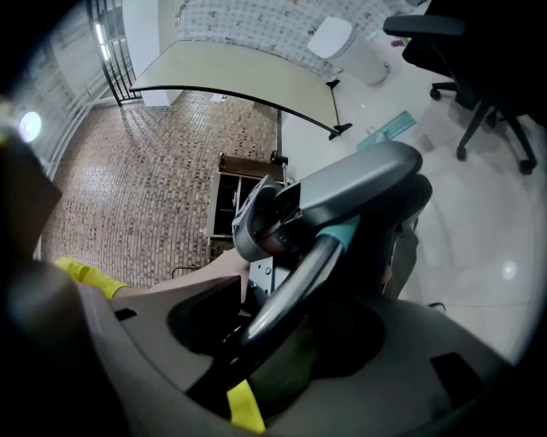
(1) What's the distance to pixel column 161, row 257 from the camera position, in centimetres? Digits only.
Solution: 136.2
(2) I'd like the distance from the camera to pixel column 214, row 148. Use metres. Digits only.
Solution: 1.891
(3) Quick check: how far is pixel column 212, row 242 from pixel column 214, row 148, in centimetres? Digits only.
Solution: 158.8
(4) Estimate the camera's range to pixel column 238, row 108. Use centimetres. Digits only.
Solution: 221.1
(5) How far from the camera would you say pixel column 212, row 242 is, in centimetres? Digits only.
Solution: 127.7
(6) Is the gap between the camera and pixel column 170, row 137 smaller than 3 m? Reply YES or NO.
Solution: YES.
